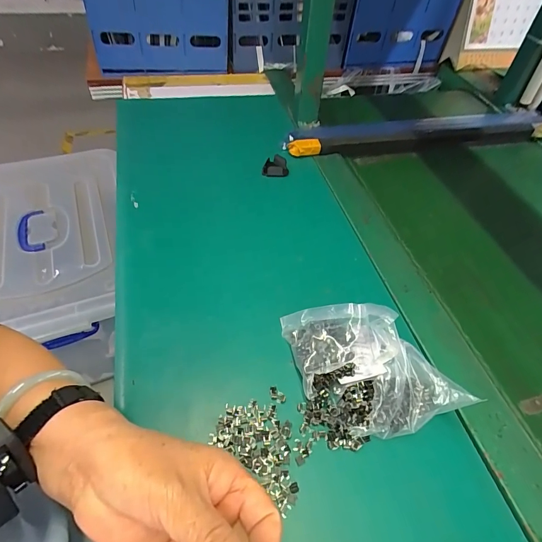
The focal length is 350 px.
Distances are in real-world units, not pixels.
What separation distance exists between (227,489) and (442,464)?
0.689ft

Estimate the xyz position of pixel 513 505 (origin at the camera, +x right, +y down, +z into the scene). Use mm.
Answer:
(195, 189, 284)

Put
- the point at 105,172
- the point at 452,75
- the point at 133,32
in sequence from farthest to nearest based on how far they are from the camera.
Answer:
the point at 105,172
the point at 452,75
the point at 133,32

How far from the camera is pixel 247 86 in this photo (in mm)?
722

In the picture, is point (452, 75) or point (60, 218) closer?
point (452, 75)

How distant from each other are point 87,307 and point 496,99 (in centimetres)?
99.7

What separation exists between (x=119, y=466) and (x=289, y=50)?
32.62 inches

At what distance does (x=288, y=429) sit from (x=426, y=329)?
7.48 inches

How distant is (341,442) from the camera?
0.302 meters

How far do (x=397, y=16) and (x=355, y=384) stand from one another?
2.753 feet

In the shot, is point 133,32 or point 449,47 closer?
point 133,32

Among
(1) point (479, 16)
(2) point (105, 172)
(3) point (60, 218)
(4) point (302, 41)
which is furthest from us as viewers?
(2) point (105, 172)

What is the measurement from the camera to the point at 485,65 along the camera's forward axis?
2.829 feet

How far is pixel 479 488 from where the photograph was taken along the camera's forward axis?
29.6cm

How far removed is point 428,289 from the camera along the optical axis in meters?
0.416

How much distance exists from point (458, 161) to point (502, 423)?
482 millimetres

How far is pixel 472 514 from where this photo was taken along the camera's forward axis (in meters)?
0.286

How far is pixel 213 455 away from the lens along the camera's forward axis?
8.23 inches

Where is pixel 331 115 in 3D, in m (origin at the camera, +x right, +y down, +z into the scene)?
(0.134, -0.346, 0.781)

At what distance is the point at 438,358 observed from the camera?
36.7 centimetres

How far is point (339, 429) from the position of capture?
0.305 metres

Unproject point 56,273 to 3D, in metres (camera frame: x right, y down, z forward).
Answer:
(-0.507, 0.007, 0.830)
